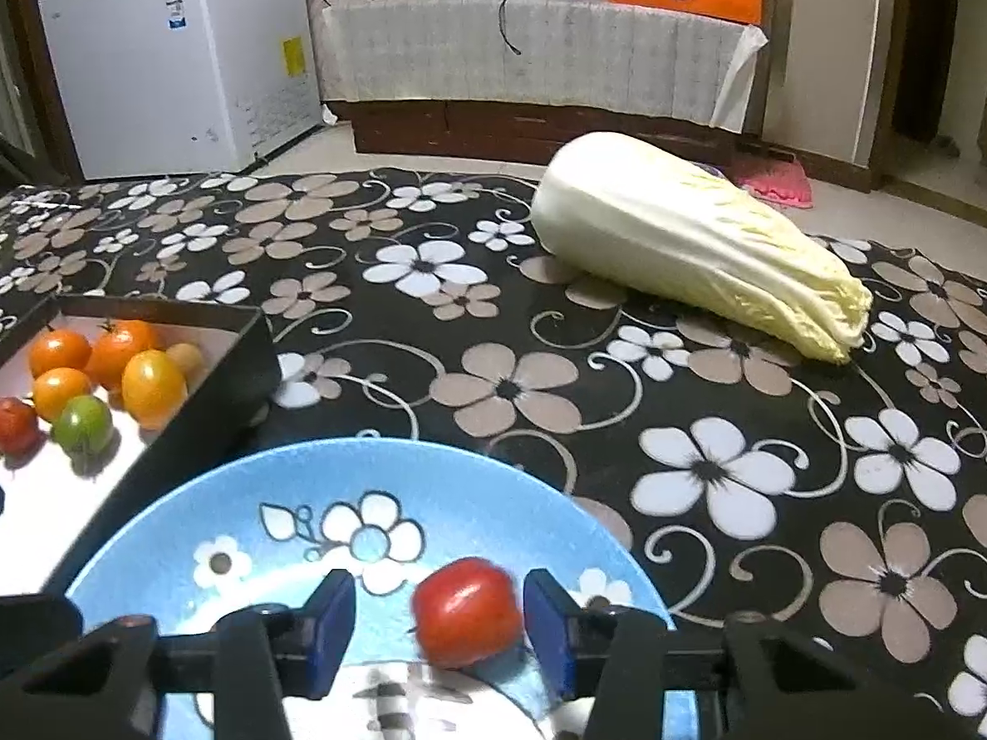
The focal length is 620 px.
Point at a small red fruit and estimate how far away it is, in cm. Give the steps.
Location: (468, 617)
Endpoints: (448, 565), (482, 659)
Size in the image = sqrt((482 - 448)^2 + (659 - 565)^2) = 100 px
True size ≈ 3.0 cm
Depth = focal length * true size / size in the image = 620 * 3.0 / 100 = 18.6 cm
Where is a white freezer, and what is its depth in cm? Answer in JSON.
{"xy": [177, 36], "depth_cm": 145.8}
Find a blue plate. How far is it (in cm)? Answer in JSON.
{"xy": [260, 526], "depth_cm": 22.5}
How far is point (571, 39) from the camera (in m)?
1.355
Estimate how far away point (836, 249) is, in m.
0.391
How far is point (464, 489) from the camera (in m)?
0.219
